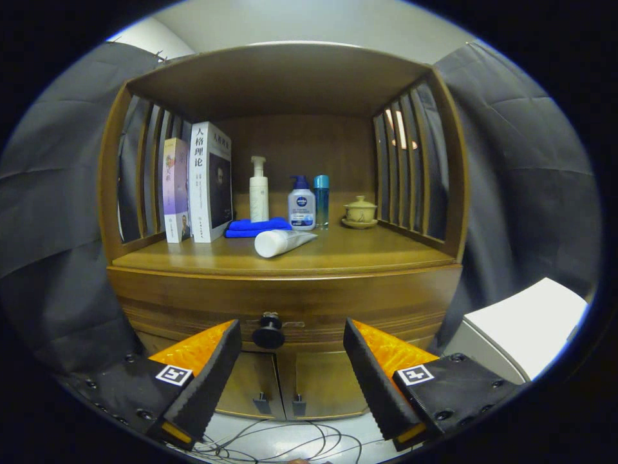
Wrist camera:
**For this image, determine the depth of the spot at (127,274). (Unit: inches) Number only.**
8.3

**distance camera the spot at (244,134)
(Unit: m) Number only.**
0.527

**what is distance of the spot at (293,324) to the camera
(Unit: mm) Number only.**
237

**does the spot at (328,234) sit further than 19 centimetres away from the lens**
Yes

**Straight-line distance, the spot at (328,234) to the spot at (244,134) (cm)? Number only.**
40.8

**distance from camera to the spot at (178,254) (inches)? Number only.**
11.1

